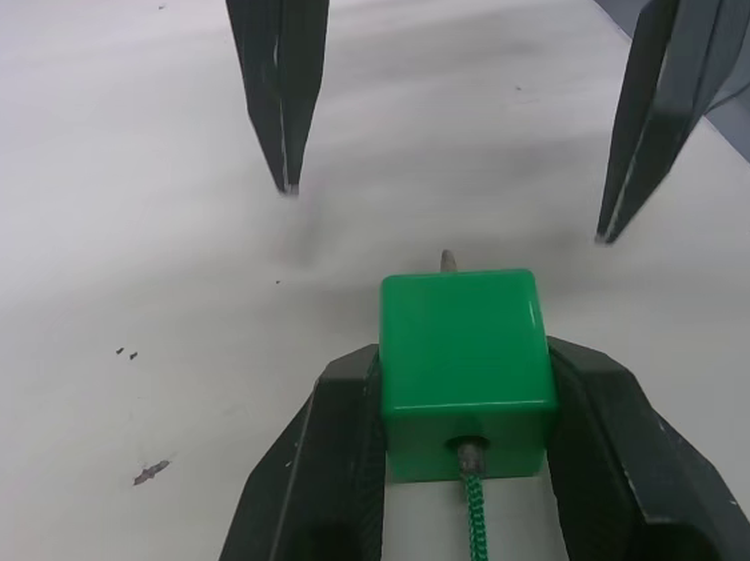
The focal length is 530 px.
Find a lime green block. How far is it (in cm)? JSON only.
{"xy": [463, 348], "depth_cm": 8.6}
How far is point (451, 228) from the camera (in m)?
0.146
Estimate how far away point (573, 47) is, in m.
0.206
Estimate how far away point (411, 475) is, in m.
0.098
